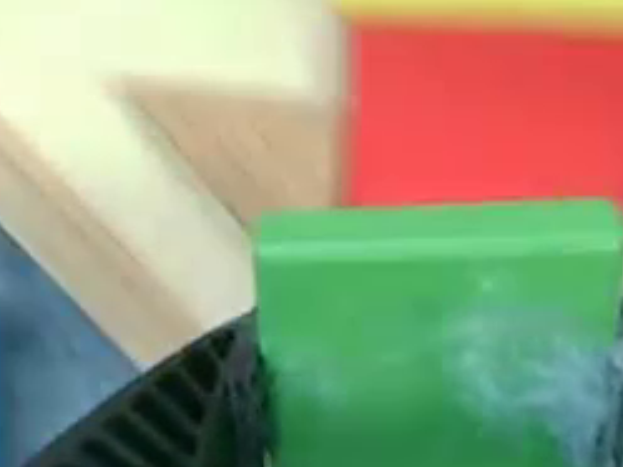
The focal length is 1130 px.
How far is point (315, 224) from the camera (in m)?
0.115
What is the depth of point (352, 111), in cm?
17.1
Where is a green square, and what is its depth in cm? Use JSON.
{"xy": [438, 340], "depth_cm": 11.5}
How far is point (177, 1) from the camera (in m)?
0.178
